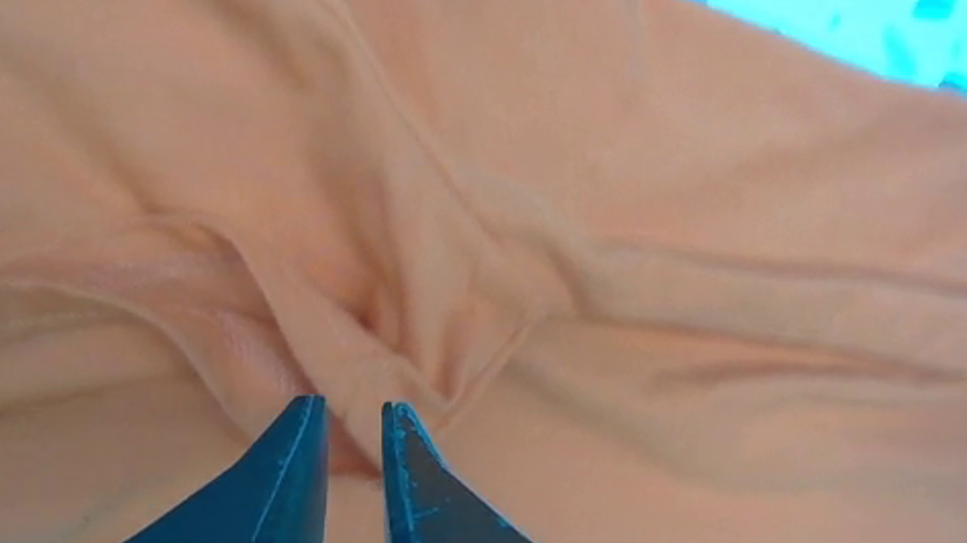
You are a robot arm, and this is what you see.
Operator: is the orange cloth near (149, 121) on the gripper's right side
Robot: No
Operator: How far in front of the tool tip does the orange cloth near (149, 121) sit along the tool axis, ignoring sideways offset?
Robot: 0.093 meters
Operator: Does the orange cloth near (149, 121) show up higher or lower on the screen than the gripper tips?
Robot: Higher
